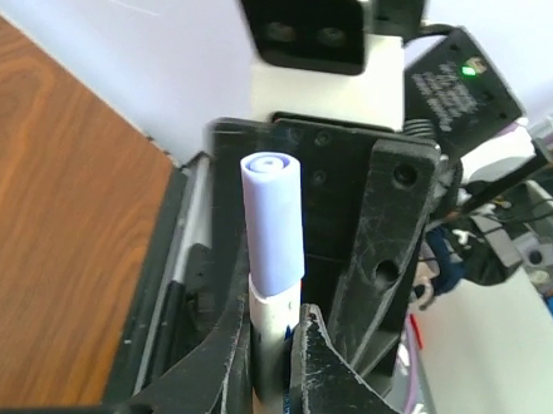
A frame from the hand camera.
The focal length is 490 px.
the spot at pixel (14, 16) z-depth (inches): 24
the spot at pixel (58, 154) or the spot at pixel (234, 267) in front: spot at pixel (234, 267)
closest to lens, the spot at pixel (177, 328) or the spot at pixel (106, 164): spot at pixel (177, 328)
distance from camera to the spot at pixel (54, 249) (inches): 17
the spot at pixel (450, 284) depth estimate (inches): 54
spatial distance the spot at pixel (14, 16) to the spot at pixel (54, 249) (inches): 14
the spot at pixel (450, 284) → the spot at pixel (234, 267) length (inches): 52
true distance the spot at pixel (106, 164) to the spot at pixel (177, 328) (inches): 8
